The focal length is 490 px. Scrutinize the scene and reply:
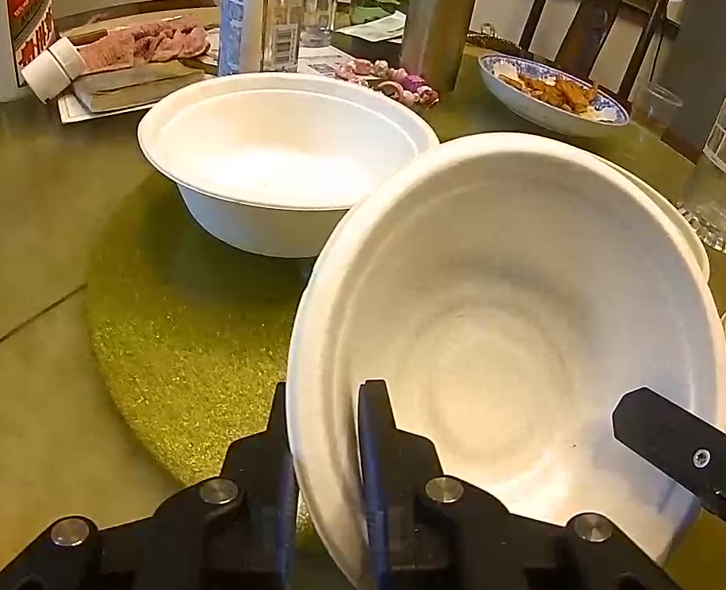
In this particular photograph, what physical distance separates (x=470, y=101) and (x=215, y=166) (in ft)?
1.055

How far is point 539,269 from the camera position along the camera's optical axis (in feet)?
0.513

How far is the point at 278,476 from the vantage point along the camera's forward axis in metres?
0.087

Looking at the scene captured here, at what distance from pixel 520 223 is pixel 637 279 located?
4.5 centimetres

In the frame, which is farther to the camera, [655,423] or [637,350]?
[637,350]

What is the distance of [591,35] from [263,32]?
1203 mm

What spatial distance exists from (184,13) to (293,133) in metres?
0.552

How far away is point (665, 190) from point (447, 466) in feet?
1.492

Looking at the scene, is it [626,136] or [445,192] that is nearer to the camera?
[445,192]

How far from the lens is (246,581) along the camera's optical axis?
0.215 feet

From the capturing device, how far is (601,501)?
13.3 centimetres

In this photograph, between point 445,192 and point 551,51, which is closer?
point 445,192

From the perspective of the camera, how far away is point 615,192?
13.4 cm

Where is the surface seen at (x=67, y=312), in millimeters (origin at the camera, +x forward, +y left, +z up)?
(225, 155, -11)

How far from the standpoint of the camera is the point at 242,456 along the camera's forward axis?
0.092m

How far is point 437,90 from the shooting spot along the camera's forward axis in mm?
471

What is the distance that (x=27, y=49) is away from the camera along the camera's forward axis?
31.1 centimetres

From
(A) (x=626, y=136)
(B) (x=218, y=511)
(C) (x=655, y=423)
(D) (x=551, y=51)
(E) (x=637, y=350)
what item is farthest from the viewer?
(D) (x=551, y=51)

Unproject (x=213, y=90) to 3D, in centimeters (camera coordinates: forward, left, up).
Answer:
(26.4, 8.8, 12.2)

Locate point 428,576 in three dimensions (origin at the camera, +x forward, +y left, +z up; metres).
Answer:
(0.068, -0.011, -0.045)

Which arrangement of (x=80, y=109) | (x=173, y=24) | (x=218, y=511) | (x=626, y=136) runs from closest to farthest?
1. (x=218, y=511)
2. (x=80, y=109)
3. (x=173, y=24)
4. (x=626, y=136)

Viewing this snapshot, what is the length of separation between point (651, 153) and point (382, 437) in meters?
0.588

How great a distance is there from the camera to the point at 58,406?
0.619 feet
